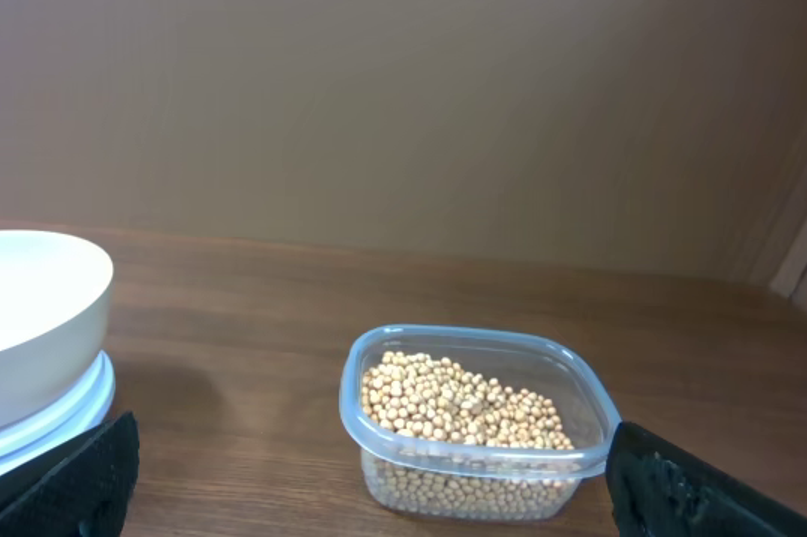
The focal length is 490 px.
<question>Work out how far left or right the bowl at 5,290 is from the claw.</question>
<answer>27.2 cm to the left, approximately.</answer>
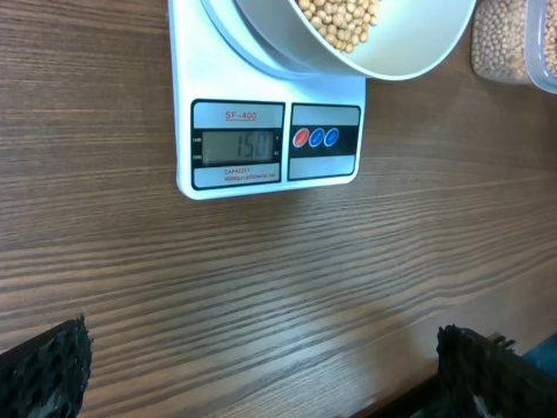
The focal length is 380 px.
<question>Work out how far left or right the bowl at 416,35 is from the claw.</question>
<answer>8.9 cm to the right, approximately.</answer>
